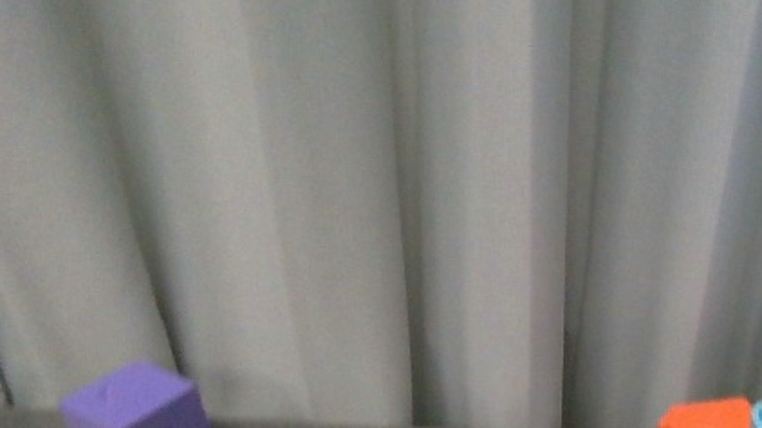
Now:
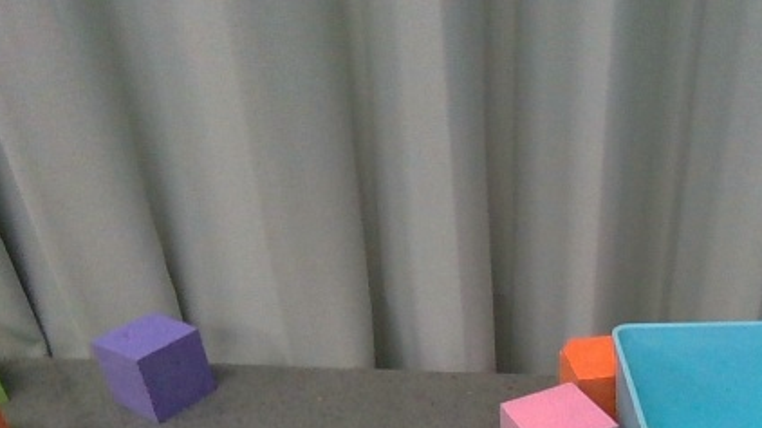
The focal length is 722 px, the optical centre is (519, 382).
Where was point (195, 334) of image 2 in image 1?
[192, 392]
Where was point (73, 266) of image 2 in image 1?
[36, 301]
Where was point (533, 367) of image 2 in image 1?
[604, 423]
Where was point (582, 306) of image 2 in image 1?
[674, 355]
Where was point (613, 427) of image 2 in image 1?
out of view
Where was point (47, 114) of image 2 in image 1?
out of view
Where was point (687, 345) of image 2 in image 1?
out of view
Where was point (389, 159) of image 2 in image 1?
[443, 173]
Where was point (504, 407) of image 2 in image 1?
out of view
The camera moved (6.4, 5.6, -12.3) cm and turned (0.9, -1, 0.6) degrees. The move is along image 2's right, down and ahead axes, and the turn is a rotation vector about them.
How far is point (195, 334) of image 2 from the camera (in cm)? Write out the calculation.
Match in image 1: (192, 392)
Lens distortion: small
With the camera's turn undone = (192, 392) rotated by (-0.9, 1, -0.6) degrees = (207, 407)
Parallax in y = 407 - 334 = 73 px
Pixels from centre = 407 - 382 = 25 px
Depth = (focal length * move down - pixels from centre * move ahead) / parallax = (722 * 5.6 - 25 * (-12.3)) / 73 = (4043.2 - (-307.5)) / 73 = 4350.7 / 73 = 59.6 cm
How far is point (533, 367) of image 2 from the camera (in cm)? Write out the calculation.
Match in image 1: (604, 423)
Lens distortion: small
With the camera's turn undone = (604, 423) rotated by (-0.9, 1, -0.6) degrees = (617, 434)
Parallax in x = 617 - 533 = 84 px
Pixels from centre = 617 - 519 = 98 px
Depth = (focal length * move right - pixels from centre * move ahead) / parallax = (722 * 6.4 - 98 * (-12.3)) / 84 = (4620.8 - (-1205.4)) / 84 = 5826.2 / 84 = 69.4 cm
